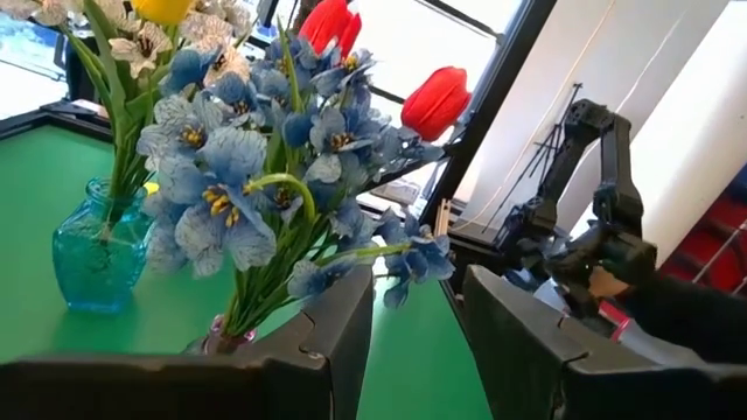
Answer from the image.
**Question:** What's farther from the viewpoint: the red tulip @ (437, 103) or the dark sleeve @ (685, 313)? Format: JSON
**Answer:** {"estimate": "dark sleeve"}

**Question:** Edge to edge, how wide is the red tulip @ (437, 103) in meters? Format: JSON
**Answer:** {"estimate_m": 0.028}

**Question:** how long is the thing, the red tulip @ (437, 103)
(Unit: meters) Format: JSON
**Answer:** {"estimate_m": 0.044}

